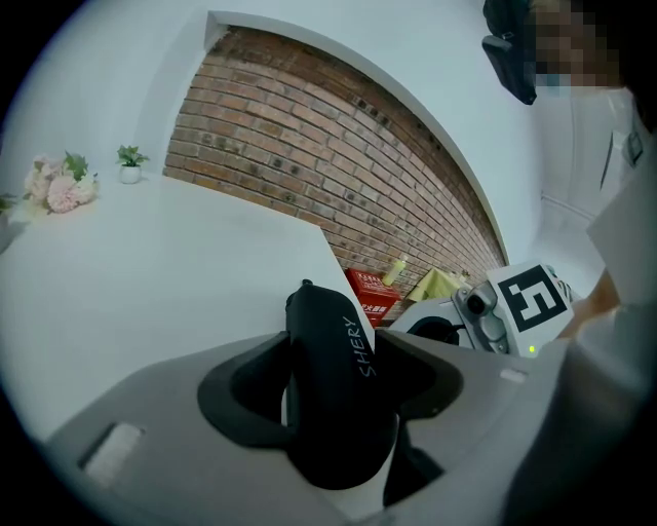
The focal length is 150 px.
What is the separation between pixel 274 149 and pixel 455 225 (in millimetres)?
1340

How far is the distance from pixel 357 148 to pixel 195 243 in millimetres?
717

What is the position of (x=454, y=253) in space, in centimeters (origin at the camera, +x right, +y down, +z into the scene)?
(113.5, -4.3, 120.9)

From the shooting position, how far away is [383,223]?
0.851 meters

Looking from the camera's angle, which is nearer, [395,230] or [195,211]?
[195,211]

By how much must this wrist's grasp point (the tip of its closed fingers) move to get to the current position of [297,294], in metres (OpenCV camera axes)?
(-0.036, -0.023, 0.013)

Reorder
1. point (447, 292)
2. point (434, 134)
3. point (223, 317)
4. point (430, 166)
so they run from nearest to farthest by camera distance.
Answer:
point (223, 317), point (434, 134), point (430, 166), point (447, 292)

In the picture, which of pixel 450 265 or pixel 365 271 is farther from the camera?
pixel 450 265

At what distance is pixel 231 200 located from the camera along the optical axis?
0.384m

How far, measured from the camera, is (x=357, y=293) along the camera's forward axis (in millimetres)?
796

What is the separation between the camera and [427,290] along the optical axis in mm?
1193

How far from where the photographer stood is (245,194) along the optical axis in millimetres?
591

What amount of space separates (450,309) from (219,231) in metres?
0.354

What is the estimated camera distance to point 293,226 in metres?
0.427

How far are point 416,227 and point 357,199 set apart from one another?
47.6cm

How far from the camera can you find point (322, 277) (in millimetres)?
267

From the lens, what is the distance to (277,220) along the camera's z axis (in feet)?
1.360

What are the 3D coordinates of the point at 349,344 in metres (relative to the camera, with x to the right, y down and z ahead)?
(0.012, 0.058, 0.094)

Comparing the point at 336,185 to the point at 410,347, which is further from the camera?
the point at 336,185

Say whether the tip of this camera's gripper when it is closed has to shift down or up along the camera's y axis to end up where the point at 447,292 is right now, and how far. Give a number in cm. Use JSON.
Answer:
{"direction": "down", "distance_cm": 21.3}

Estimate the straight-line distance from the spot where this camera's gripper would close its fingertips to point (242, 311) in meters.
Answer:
0.105

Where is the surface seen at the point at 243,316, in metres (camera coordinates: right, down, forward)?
(-0.089, 0.060, 0.139)

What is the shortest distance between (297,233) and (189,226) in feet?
0.788

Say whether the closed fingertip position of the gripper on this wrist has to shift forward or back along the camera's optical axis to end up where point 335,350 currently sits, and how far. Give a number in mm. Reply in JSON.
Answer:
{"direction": "back", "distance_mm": 21}

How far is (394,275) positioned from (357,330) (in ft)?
3.045

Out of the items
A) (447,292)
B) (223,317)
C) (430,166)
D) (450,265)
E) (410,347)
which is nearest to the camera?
(410,347)

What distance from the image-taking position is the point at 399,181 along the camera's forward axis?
29.29 inches
